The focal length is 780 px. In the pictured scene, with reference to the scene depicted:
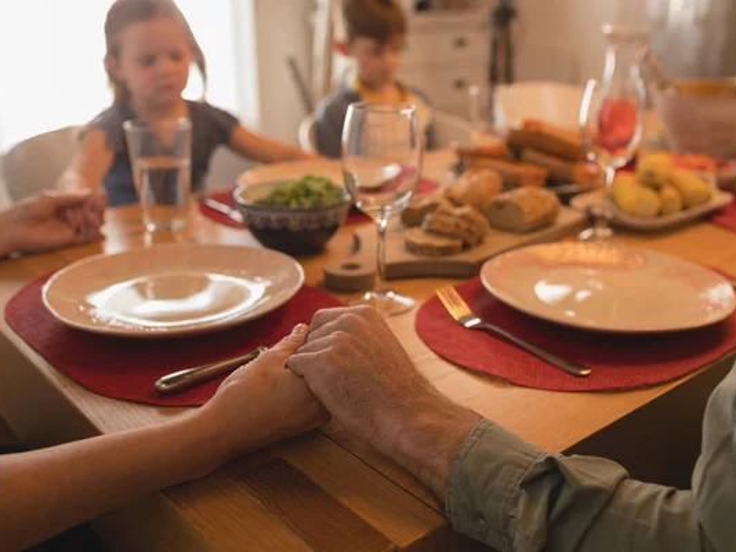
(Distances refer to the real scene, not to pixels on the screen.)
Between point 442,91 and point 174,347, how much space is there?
303 centimetres

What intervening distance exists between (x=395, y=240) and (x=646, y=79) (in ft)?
2.71

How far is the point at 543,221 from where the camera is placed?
131cm

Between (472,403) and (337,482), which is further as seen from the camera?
(472,403)

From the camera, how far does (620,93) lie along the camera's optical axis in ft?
4.18

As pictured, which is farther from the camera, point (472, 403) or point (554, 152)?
point (554, 152)

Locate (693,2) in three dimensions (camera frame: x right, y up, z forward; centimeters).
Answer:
(146, 123, 347)

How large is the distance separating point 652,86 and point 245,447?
58.4 inches

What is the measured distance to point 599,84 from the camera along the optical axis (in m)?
1.33

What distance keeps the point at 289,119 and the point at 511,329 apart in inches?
115

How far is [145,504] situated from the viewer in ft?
2.27

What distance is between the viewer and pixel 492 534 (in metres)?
0.64

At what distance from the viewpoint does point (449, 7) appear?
12.0ft

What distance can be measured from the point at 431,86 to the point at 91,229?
103 inches

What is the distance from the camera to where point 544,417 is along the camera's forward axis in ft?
2.54

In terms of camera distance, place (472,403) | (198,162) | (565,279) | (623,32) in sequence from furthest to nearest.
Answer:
(198,162), (623,32), (565,279), (472,403)

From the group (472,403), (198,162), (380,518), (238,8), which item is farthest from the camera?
(238,8)

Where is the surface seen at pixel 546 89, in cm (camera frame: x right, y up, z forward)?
(59, 61, 255)

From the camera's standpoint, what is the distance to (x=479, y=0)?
403 cm

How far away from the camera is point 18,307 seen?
104 cm

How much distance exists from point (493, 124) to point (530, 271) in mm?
867

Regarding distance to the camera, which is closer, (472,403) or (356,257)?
(472,403)

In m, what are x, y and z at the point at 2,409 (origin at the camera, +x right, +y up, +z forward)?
(-0.49, -0.18, 1.06)
